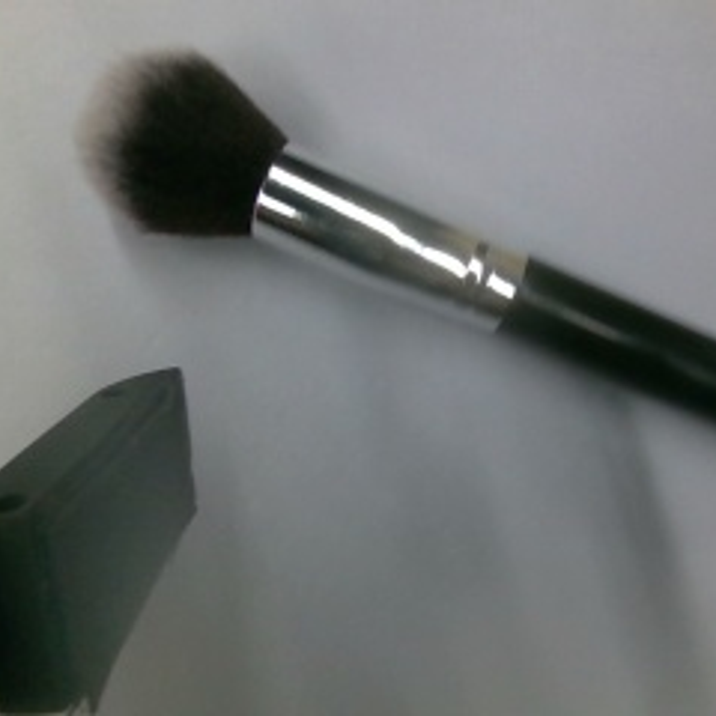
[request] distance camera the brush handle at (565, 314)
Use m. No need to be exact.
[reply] 0.12m
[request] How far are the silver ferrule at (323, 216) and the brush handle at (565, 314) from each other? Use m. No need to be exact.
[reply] 0.05m
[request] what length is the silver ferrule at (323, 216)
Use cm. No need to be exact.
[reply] 5cm
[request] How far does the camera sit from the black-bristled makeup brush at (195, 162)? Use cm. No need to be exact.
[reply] 11cm
